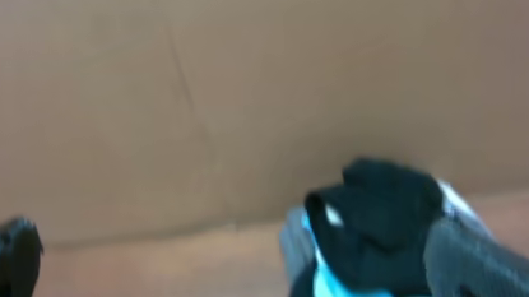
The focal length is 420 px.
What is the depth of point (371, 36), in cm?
56.6
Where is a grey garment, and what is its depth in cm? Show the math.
Position in the image: (296, 241)
Edge pixels: (288, 211), (302, 271)
Span in the image = √((302 - 288)² + (271 - 211)²) = 62 px
Actual span ≈ 10.0 cm
Distance = focal length · actual span / span in the image = 420 · 10.0 / 62 = 67.7 cm
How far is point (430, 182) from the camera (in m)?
0.582
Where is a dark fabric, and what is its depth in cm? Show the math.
Position in the image: (386, 199)
Edge pixels: (361, 291), (380, 161)
Span in the image = √((380 - 361)² + (291 - 161)²) = 131 px
Actual span ≈ 18.0 cm
Distance = focal length · actual span / span in the image = 420 · 18.0 / 131 = 57.7 cm
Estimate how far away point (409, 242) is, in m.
0.513
